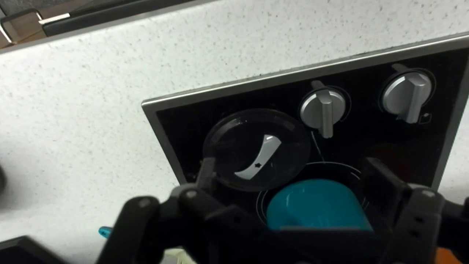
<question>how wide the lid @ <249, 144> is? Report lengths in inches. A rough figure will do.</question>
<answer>Just about 4 in.</answer>
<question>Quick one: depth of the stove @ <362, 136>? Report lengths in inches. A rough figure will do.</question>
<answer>Around 11 in.</answer>
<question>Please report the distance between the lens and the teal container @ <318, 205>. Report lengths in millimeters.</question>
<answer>Its depth is about 276 mm.</answer>
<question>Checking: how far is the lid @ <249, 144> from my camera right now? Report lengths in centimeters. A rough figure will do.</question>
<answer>The lid @ <249, 144> sits about 27 cm away.</answer>
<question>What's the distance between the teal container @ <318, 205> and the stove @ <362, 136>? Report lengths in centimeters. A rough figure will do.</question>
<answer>I'd say 8 cm.</answer>
